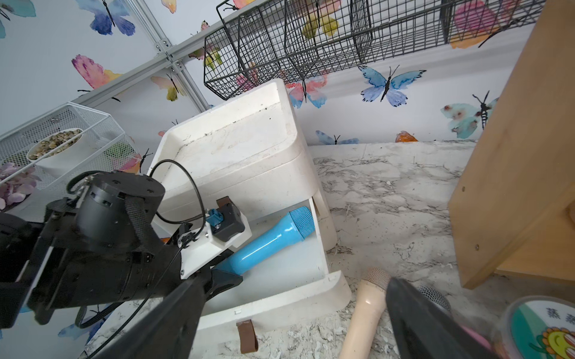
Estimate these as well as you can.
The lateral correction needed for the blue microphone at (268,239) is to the left.
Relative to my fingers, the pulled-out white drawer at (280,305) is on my left.
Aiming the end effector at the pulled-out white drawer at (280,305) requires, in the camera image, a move down.
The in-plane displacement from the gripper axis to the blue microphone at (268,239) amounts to 3.1 cm left and 11.0 cm down.
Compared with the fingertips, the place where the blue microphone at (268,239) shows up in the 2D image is higher.
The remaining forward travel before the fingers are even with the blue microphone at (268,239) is 15.4 cm.
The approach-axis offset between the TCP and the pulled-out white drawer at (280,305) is 8.5 cm.
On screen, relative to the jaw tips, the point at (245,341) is lower.
